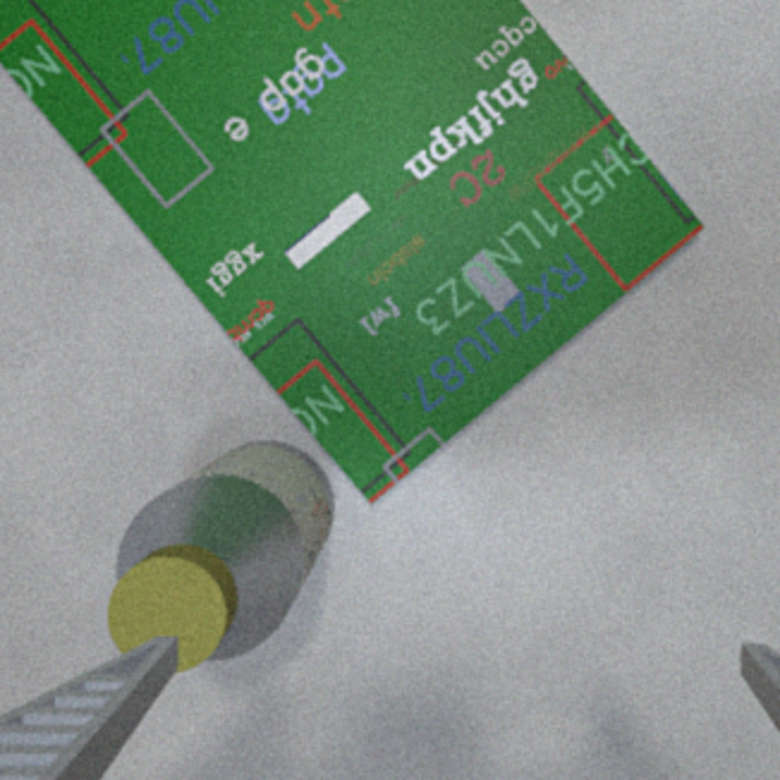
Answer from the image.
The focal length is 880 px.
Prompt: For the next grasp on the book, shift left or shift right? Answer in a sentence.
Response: That's left.

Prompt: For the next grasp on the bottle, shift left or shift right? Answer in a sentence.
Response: That's left.

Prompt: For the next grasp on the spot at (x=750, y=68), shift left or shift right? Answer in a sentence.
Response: That's right.

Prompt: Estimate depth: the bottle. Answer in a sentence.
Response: It's 9.5 in away.

